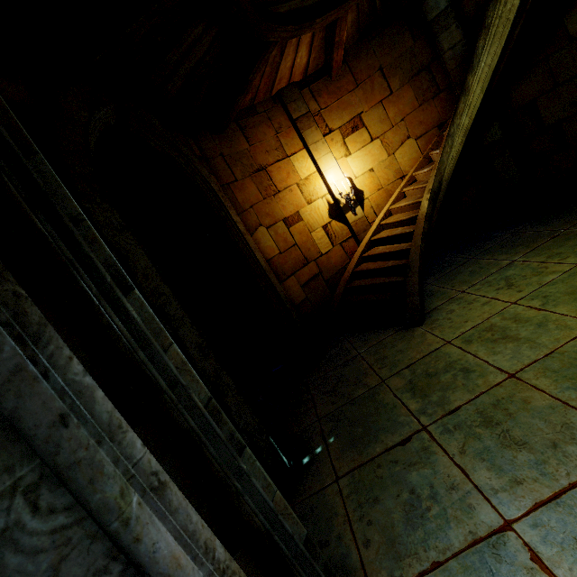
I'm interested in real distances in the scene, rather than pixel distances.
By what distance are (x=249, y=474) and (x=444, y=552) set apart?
171 cm

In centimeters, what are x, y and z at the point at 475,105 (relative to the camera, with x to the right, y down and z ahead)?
(312, -304, 480)

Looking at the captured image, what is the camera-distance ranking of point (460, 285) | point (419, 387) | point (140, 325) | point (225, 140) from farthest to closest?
point (225, 140), point (460, 285), point (419, 387), point (140, 325)

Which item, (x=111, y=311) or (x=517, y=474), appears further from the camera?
(x=517, y=474)

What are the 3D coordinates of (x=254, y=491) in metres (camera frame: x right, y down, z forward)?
(-0.19, 1.16, 1.65)

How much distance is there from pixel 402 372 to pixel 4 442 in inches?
174

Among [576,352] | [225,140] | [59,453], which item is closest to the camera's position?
[59,453]

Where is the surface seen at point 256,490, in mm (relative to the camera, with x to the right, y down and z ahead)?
(-183, 1160, 1653)

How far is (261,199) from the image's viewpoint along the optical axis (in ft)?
22.6

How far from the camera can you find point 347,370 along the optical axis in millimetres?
5074

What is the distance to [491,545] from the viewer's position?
202 cm

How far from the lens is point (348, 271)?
7.51 m

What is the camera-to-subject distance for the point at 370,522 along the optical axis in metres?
2.60

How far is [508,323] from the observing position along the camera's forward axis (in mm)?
3945

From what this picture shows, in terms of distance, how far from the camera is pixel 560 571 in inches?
69.1

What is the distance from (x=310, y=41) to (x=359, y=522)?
796cm

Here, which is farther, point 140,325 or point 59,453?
point 140,325

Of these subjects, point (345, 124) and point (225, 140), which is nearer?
point (225, 140)

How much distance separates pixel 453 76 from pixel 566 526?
8.08m

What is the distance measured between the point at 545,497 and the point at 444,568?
90 centimetres

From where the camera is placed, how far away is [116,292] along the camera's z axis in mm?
1438

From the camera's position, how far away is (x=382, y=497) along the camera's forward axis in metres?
2.74

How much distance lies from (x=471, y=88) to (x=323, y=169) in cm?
349
